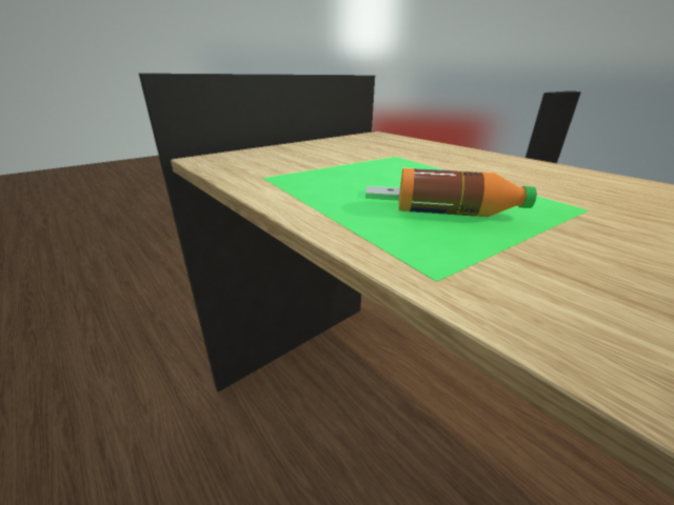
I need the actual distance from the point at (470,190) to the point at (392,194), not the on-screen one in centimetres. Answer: 12
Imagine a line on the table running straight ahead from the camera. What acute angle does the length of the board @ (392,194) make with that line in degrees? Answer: 83
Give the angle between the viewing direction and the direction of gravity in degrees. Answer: 61
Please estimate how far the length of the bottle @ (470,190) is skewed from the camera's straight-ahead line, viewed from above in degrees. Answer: 82
